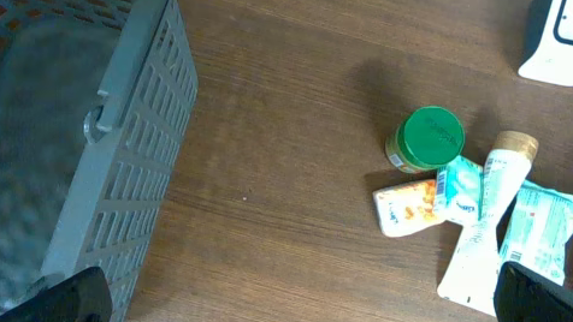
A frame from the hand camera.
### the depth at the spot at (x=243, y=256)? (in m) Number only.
0.477

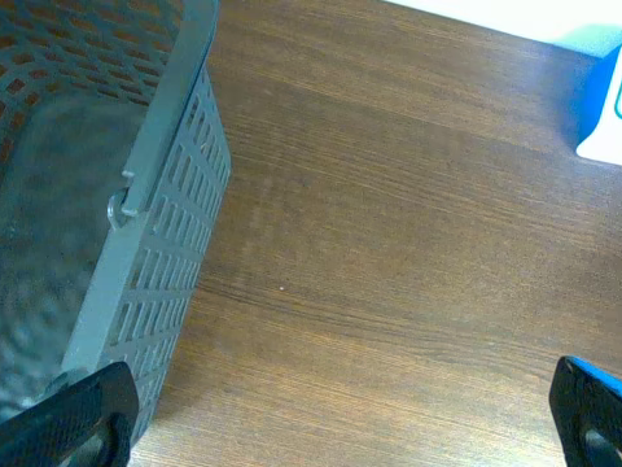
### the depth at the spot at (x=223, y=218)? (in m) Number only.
0.504

